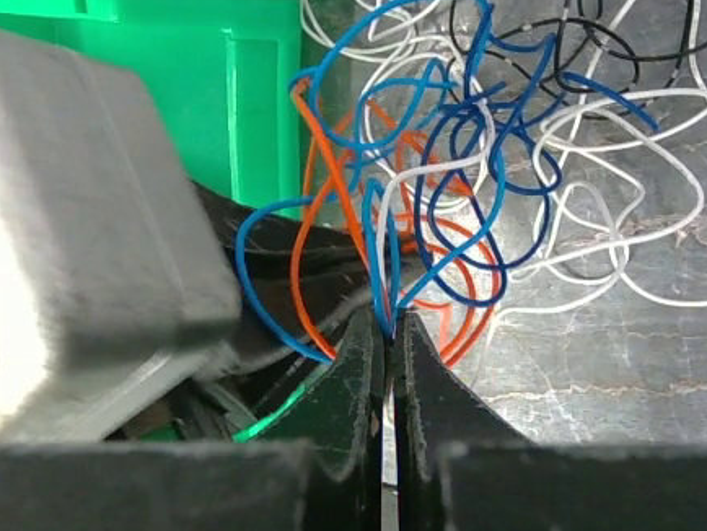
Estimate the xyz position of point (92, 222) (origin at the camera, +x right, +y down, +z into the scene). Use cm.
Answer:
(-2.8, -0.5, 7.1)

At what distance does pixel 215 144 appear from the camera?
32.4 cm

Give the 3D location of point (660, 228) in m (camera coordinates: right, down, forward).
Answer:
(0.117, -0.014, 0.234)

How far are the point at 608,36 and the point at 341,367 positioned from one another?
174 millimetres

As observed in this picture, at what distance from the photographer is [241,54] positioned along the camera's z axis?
245mm

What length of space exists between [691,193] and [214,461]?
0.234 metres

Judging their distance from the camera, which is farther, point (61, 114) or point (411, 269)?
point (411, 269)

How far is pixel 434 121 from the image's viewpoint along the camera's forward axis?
0.844ft

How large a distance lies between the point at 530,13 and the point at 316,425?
0.196 meters

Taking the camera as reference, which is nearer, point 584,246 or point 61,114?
point 61,114

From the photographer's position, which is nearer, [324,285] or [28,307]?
[28,307]

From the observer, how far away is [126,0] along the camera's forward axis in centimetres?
22.0

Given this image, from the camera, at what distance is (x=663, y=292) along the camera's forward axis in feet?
0.795

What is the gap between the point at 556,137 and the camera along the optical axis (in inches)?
9.50

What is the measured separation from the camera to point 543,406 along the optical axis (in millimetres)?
290

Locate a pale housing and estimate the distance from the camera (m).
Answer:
(28, 230), 0.065 m

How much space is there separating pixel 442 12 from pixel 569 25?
0.050 m

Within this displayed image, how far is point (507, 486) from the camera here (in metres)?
0.032
